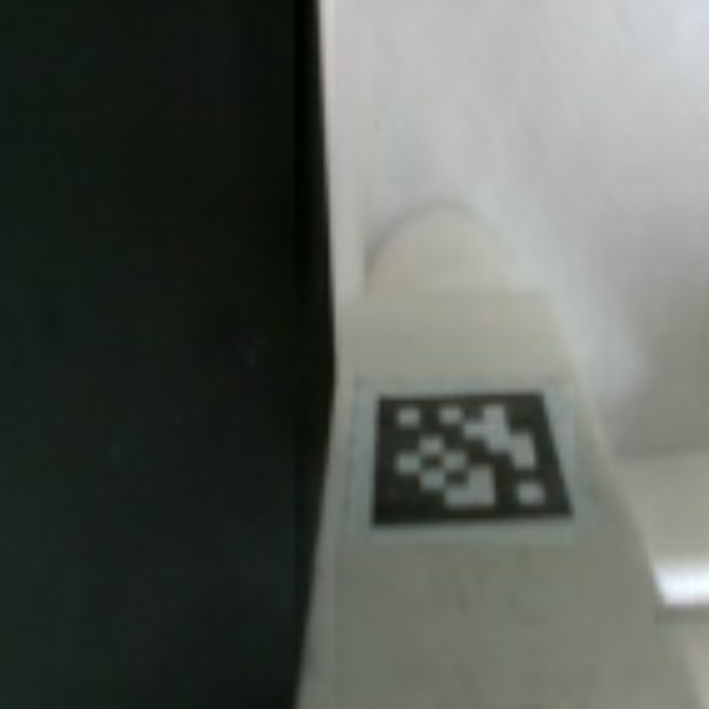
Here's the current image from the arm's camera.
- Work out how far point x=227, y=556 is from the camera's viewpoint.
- It's 6.2 in away.
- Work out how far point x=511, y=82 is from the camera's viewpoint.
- It's 4.8 in away.
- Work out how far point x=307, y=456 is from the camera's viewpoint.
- It's 6.0 in away.
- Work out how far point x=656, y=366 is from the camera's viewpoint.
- It's 5.2 in away.
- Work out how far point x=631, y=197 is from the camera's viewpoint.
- It's 5.0 in away.
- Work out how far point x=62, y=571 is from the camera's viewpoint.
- It's 6.3 in away.
